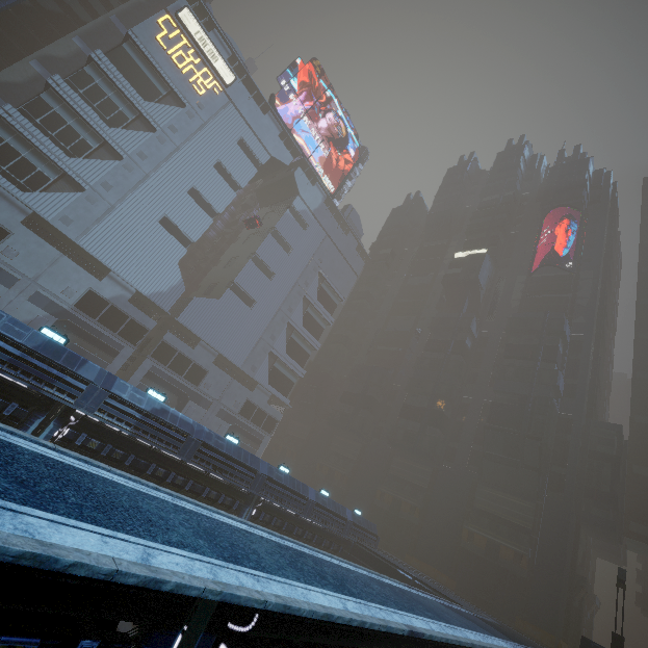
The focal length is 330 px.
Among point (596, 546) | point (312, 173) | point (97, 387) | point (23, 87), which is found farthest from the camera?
point (312, 173)

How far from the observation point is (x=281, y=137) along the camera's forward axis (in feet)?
188

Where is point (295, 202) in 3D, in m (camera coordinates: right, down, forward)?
(-4.89, -21.29, 58.05)

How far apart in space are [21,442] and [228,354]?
1741 inches

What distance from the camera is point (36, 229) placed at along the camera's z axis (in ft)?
119

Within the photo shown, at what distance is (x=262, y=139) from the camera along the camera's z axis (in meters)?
53.1

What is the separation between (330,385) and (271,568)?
58346 mm

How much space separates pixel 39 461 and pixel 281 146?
59.5m

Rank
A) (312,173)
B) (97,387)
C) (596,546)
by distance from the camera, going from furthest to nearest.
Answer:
(312,173), (596,546), (97,387)

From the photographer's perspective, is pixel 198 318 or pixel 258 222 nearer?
pixel 198 318

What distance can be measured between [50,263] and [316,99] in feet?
169

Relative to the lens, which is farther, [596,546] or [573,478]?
[596,546]

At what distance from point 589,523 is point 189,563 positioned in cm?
4661

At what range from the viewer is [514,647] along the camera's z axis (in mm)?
16369

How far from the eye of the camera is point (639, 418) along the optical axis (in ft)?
127

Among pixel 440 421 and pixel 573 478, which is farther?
pixel 440 421

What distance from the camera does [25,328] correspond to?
1479 cm

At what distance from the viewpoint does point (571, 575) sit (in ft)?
110

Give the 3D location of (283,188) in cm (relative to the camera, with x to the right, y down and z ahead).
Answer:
(-739, -2473, 6071)

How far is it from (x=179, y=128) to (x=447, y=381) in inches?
1992

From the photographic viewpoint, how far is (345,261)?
67.6 meters

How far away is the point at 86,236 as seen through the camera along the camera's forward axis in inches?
1461

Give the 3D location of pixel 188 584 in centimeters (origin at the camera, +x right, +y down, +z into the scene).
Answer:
(-170, 326, 421)
